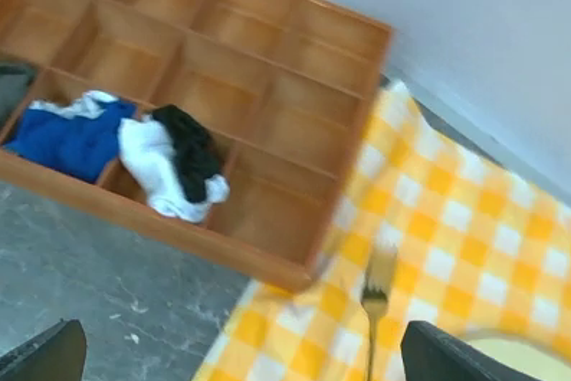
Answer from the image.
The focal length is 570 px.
The lateral move that lines the hand up with the orange compartment tray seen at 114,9 is 4.5 inches to the left.
With respect to the fingers, the white cloth seen at 145,145 is located on the left.
The lateral offset of the blue cloth seen at 72,138 from the gripper fingertips is 5.2 inches to the left.
